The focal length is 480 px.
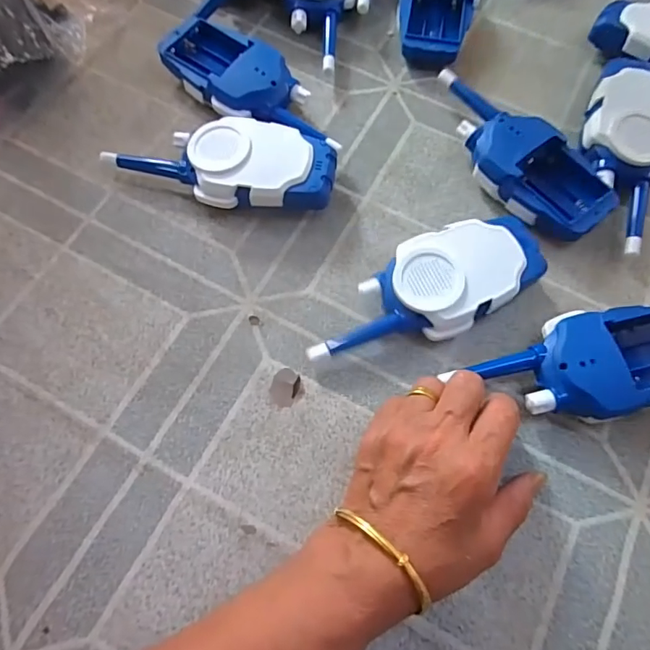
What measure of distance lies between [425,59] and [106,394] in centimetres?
36.4

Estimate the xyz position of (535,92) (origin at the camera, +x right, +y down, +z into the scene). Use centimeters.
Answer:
(17.8, -19.6, 40.3)

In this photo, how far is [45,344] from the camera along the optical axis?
31.0cm

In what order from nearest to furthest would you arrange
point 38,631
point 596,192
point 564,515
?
1. point 38,631
2. point 564,515
3. point 596,192

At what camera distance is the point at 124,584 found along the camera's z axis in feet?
0.853

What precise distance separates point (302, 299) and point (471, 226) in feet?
0.403

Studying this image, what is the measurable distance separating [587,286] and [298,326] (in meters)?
0.206

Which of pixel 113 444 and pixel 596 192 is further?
pixel 596 192

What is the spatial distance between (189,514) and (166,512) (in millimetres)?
13

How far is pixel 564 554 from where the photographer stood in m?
0.272

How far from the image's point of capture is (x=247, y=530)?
27.3 cm

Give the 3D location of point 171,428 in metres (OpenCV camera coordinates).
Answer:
(-0.094, 0.064, 0.295)

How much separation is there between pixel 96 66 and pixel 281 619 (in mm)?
415

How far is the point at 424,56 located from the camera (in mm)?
404

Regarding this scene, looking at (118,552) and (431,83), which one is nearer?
(118,552)

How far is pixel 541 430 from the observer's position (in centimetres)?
30.0

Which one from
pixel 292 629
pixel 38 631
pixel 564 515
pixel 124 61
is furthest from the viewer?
pixel 124 61

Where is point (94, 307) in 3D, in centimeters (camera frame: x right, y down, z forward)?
(-15.4, -1.1, 32.0)

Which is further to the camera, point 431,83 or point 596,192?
point 431,83

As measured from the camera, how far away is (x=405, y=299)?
0.299 metres

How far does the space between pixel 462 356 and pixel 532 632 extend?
0.521 feet

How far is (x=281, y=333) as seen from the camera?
1.054ft

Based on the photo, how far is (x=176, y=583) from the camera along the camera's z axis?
0.262m
